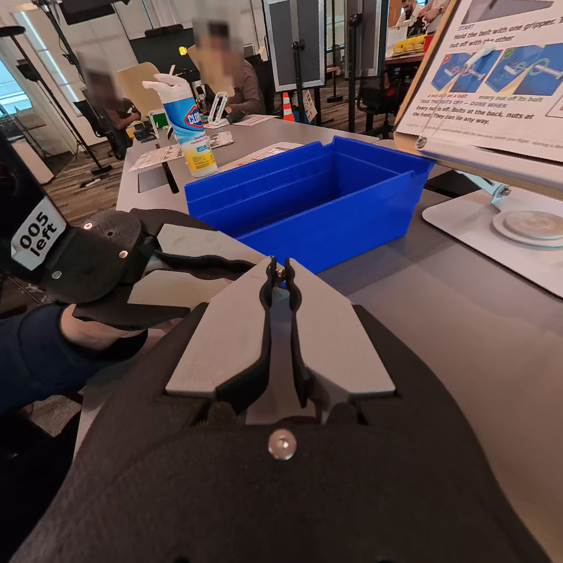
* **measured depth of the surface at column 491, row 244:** 0.30 m.
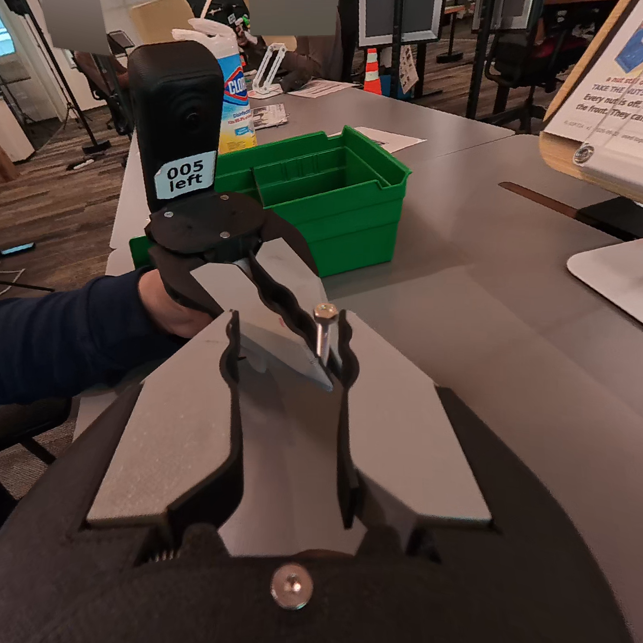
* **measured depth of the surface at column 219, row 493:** 0.07 m.
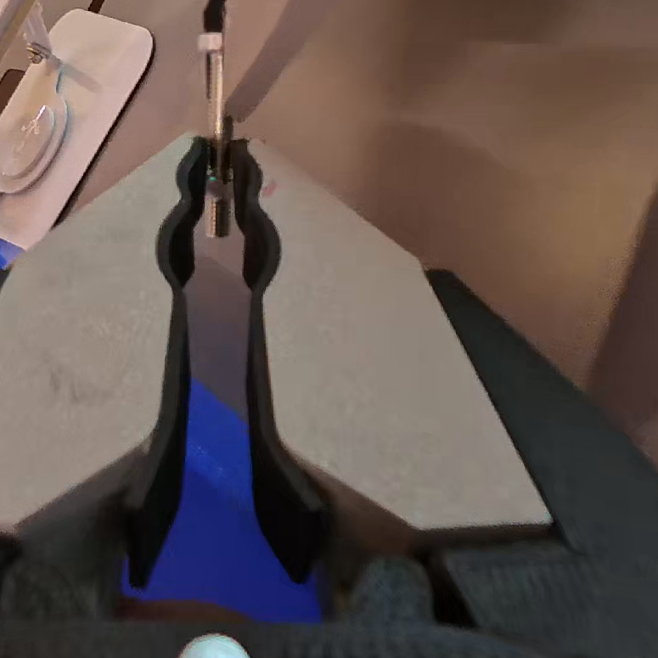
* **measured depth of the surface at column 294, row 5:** 0.12 m.
